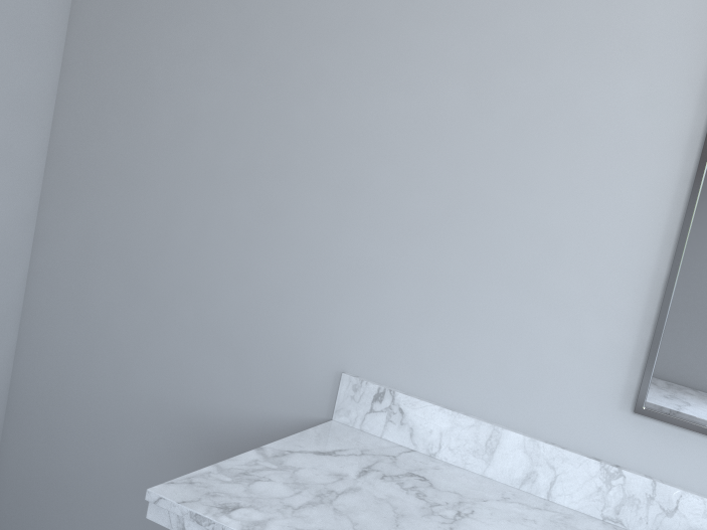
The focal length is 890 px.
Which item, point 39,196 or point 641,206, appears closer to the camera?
point 641,206

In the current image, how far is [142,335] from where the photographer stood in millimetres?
2249

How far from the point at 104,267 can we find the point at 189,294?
280mm

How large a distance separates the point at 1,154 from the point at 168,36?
521mm

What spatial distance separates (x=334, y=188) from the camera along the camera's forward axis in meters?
1.99

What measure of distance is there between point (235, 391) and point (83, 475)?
1.80 ft

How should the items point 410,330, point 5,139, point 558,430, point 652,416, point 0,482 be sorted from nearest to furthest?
point 652,416 → point 558,430 → point 410,330 → point 5,139 → point 0,482

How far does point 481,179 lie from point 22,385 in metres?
1.42

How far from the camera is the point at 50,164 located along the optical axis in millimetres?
2380

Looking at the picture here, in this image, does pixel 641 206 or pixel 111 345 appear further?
pixel 111 345

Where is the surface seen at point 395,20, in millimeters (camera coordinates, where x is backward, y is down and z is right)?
(-1909, -523, 90)

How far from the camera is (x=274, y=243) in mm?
2063

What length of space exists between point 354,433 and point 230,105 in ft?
2.69

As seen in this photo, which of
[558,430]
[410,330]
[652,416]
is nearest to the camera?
[652,416]

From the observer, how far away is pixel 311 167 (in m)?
2.01

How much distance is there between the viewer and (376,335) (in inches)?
76.7

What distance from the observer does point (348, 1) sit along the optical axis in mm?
1959

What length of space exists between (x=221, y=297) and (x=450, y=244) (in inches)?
23.5

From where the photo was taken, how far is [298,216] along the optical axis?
80.0 inches

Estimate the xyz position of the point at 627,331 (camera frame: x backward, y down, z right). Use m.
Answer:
(-1.70, 0.13, 0.52)

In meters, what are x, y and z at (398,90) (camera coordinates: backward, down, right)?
(-1.91, -0.37, 0.10)

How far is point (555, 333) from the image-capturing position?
69.5 inches

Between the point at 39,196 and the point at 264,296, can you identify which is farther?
the point at 39,196
